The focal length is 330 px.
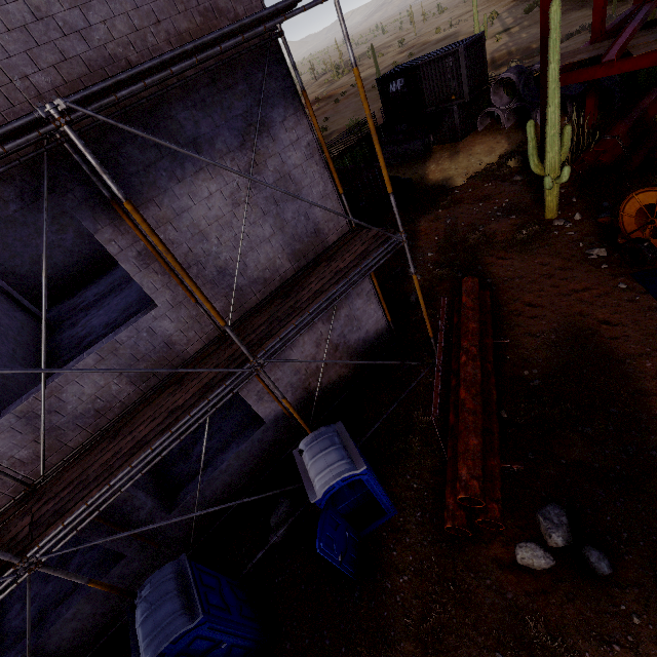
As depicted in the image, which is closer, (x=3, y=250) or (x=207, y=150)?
(x=207, y=150)

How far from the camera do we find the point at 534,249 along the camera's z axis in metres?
11.4

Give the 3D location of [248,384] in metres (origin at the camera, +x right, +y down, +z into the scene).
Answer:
(-1.88, 1.32, 7.77)

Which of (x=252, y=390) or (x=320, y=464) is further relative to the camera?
(x=252, y=390)

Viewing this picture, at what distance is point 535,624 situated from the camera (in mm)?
5188

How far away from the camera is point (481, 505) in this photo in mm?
6035

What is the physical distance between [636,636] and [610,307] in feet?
23.2

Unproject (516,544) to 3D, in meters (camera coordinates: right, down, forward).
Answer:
(3.32, 3.81, 5.79)

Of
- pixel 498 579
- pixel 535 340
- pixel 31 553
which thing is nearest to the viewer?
pixel 31 553

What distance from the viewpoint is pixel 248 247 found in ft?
22.2

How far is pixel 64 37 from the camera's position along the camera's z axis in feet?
14.3

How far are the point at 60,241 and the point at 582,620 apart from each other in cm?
1970

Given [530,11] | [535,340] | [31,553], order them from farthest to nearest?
1. [530,11]
2. [535,340]
3. [31,553]

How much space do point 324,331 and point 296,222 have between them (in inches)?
114

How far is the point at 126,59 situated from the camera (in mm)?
4801

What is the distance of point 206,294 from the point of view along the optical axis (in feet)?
21.4

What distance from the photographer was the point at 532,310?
9.62m

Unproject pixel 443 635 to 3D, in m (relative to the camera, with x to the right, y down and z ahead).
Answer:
(1.93, 5.13, 5.48)

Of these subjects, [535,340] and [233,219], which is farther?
[535,340]

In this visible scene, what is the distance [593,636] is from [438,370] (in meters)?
4.56

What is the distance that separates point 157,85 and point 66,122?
94.2 inches

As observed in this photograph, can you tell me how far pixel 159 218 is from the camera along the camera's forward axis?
5.65m

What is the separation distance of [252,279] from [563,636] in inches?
315
